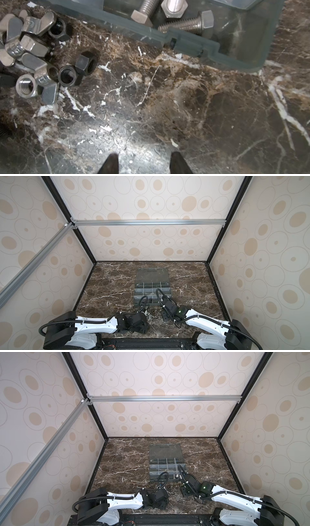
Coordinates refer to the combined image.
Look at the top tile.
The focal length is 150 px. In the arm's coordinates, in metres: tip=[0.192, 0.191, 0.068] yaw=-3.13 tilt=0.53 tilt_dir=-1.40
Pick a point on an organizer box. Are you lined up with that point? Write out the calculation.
Organizer box: pixel (184, 44)
Spot straight below the gripper: (148, 132)
Error right in the picture ≈ 0.031 m
Error up in the picture ≈ 0.075 m
Picture right, in the arm's axes = (cos(yaw), sin(yaw)) = (cos(-3.13), sin(-3.13)) = (-1.000, -0.012)
Picture up, in the arm's axes = (-sin(yaw), cos(yaw)) = (0.012, -1.000)
Move = error right * picture right + error up * picture up = 0.031 * (-1.000, -0.012) + 0.075 * (0.012, -1.000) = (-0.030, -0.075) m
Target = tip + move = (0.192, 0.191) + (-0.030, -0.075) = (0.162, 0.116) m
Length of the move = sqrt((-0.030)^2 + (-0.075)^2) = 0.081 m
Lined up (within 0.02 m)? 0.081 >= 0.02, so no
